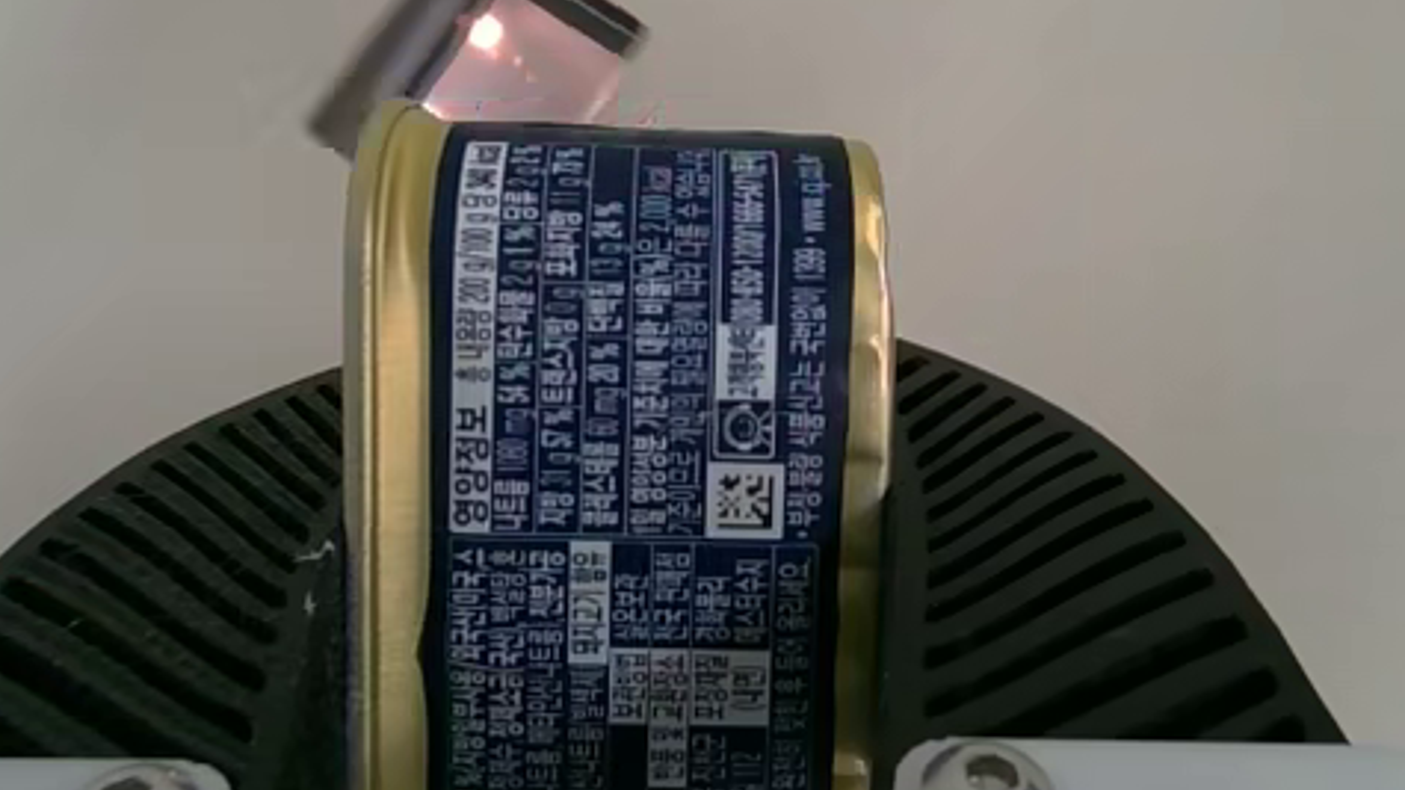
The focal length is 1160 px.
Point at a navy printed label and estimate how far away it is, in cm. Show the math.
Pixel: (637, 288)
Opposite edges: (432, 574), (834, 586)
Apparent span = √((834 - 432)² + (586 - 574)²) = 402 px
Actual span ≈ 3.5 cm
Depth = focal length × actual span / apparent span = 1160 × 3.5 / 402 = 10.1 cm
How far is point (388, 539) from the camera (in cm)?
9.9
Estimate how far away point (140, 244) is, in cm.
26.8
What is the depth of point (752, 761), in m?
0.10
